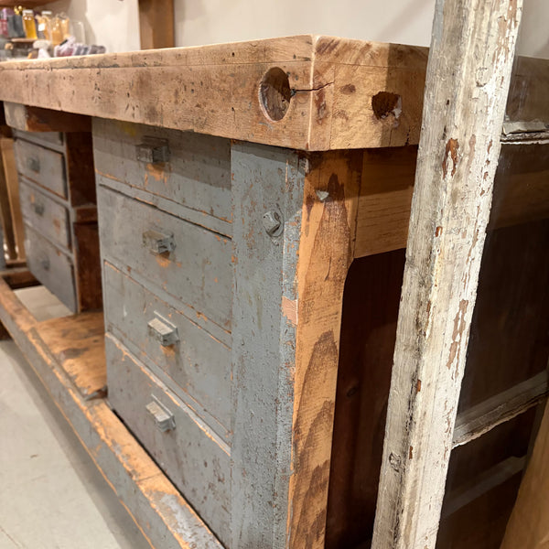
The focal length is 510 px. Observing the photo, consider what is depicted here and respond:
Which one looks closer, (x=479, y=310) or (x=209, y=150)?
(x=479, y=310)

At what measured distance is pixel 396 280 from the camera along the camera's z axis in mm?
807

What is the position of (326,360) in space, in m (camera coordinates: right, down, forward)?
(0.07, 0.11, 0.65)

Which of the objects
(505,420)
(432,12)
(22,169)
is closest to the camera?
(505,420)

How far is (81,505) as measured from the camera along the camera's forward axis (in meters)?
1.32

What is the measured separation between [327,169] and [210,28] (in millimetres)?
1435

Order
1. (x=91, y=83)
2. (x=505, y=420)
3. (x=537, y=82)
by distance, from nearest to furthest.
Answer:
(x=537, y=82)
(x=505, y=420)
(x=91, y=83)

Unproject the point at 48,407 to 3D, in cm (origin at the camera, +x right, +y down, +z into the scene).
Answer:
(-77, 45, 172)

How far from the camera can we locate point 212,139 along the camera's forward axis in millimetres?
729

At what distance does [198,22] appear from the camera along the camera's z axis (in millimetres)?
1812

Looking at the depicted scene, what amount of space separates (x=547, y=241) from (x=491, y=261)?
0.12m

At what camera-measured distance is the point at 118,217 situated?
1.08 m

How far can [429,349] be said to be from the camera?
1.72 ft

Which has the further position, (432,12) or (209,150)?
(432,12)

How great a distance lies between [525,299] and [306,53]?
456mm

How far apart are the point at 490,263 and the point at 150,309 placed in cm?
66

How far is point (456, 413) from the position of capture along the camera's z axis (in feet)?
1.97

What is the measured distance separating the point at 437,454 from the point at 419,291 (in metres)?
0.21

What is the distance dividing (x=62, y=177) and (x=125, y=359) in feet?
2.56

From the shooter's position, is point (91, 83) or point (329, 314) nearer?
point (329, 314)

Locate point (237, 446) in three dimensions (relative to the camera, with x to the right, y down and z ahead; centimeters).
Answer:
(-5, 26, 75)

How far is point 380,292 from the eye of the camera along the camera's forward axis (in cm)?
79

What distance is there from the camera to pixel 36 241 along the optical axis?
2.03m
